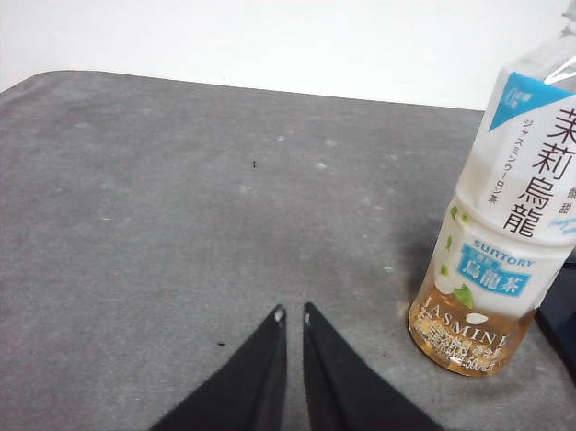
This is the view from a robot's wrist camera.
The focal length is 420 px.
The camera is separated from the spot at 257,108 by 61.8 cm.
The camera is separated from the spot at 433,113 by 68.8 cm.
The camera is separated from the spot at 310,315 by 11.2 cm.
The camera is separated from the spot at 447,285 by 23.9 cm.
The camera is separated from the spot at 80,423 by 21.3 cm.
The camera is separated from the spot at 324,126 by 58.8 cm.
